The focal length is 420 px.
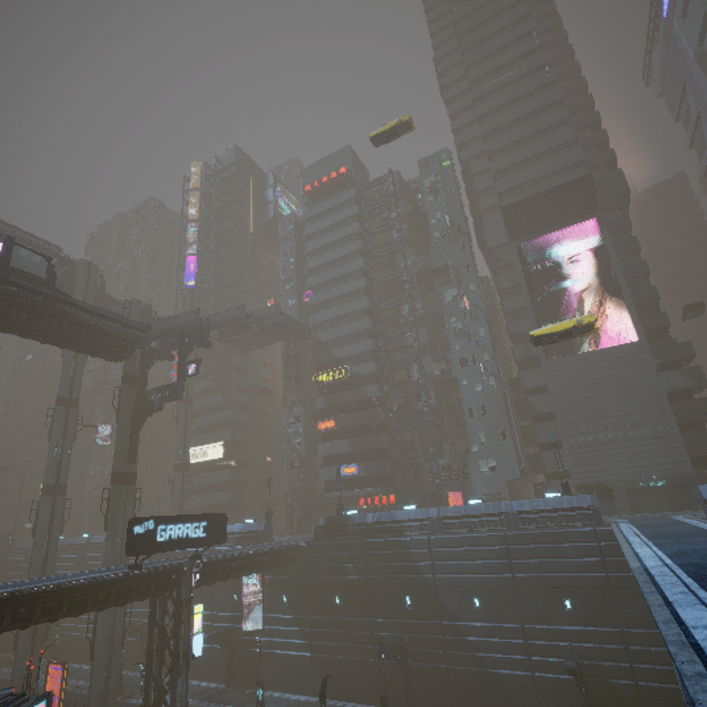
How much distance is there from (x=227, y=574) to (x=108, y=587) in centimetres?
976

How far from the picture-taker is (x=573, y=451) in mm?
41149

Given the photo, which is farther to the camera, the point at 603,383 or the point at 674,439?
the point at 603,383

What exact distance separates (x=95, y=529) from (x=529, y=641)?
3114 inches

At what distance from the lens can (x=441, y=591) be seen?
3317 cm

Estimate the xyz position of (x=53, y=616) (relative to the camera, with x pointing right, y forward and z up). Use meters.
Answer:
(-15.62, 21.45, -13.67)

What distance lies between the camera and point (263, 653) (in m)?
38.5

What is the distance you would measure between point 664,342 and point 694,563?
37735 millimetres

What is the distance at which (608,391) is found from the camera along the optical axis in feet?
135

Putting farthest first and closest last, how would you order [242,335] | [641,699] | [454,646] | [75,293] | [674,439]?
1. [242,335]
2. [75,293]
3. [674,439]
4. [454,646]
5. [641,699]

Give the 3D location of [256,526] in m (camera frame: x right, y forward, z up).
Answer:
(-10.14, 43.51, -18.00)

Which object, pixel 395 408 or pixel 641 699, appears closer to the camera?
pixel 641 699

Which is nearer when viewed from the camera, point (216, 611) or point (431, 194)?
point (216, 611)

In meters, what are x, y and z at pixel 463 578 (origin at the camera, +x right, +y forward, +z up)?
(8.36, 32.47, -17.17)

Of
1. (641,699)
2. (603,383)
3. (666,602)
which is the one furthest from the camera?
(603,383)

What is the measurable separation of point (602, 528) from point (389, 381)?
2772 cm

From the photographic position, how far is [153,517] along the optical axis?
24909 millimetres

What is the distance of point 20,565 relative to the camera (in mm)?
60242

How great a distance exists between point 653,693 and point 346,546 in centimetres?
2231

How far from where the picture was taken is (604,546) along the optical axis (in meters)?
29.0

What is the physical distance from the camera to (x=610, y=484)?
1539 inches

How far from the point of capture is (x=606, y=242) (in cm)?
4496

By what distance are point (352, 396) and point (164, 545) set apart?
30.4m
